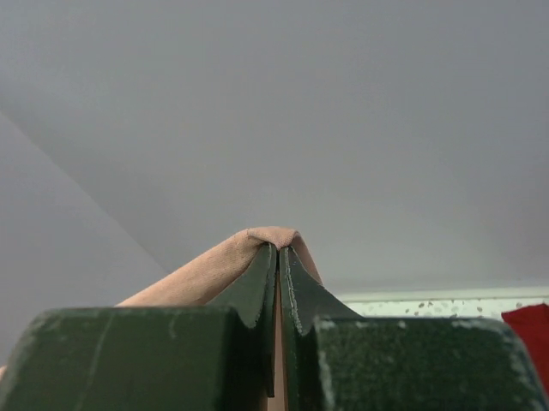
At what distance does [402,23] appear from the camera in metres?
0.413

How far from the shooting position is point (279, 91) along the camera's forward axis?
523mm

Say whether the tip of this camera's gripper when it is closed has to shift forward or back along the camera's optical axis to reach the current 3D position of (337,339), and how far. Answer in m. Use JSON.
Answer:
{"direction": "back", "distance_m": 0.117}

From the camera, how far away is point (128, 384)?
1.17 inches

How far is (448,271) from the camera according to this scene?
0.693 meters

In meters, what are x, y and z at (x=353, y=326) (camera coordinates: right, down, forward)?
(0.007, 0.011, 0.033)

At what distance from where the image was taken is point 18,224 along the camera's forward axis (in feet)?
2.444

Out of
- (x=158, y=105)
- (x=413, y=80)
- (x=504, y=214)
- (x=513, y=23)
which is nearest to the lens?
(x=513, y=23)

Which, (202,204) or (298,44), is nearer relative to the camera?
(298,44)

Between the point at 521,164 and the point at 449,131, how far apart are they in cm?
11.9

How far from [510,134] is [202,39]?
465 millimetres

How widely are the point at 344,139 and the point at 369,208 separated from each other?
152 mm

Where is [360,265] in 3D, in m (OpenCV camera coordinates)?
(0.178, 0.124, 0.757)

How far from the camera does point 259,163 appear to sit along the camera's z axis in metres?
0.634

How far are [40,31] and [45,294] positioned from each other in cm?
55.4

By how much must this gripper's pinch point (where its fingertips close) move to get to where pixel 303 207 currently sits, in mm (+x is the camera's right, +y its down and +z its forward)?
(45, -24, 530)

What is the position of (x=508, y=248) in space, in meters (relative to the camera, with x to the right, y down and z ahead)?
(0.413, 0.069, 0.608)

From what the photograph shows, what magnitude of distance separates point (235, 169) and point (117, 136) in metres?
0.264

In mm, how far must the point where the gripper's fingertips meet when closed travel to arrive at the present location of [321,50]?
399

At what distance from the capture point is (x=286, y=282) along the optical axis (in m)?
0.099

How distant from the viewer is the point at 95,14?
0.524 m

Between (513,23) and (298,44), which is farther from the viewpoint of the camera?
(298,44)

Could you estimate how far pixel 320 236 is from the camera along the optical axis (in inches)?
28.61

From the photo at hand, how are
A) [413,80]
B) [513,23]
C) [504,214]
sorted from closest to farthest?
1. [513,23]
2. [413,80]
3. [504,214]

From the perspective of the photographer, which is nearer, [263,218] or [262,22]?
[262,22]

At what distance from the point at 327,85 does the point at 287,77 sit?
0.199 ft

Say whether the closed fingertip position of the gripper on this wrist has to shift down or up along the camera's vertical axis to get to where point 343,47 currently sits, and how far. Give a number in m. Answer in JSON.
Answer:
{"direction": "up", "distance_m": 0.239}
